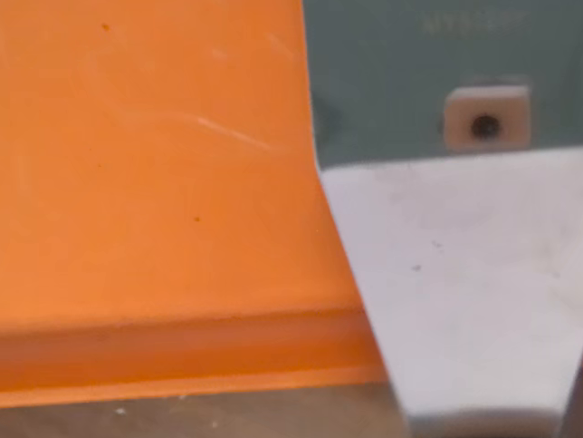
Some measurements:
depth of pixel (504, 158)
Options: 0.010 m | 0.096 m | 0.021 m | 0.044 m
0.096 m
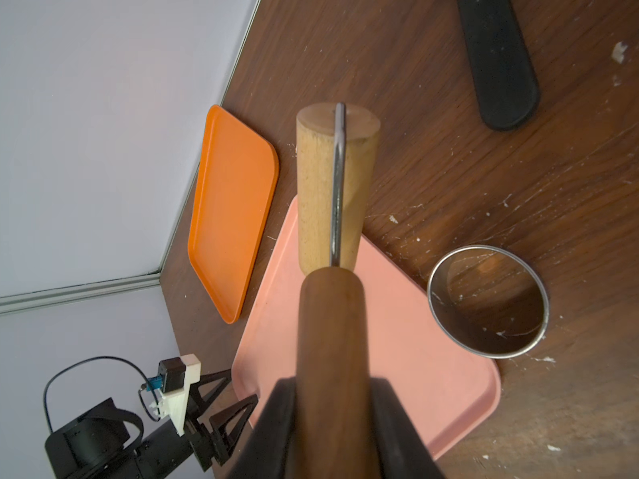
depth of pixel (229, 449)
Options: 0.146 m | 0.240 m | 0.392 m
0.392 m
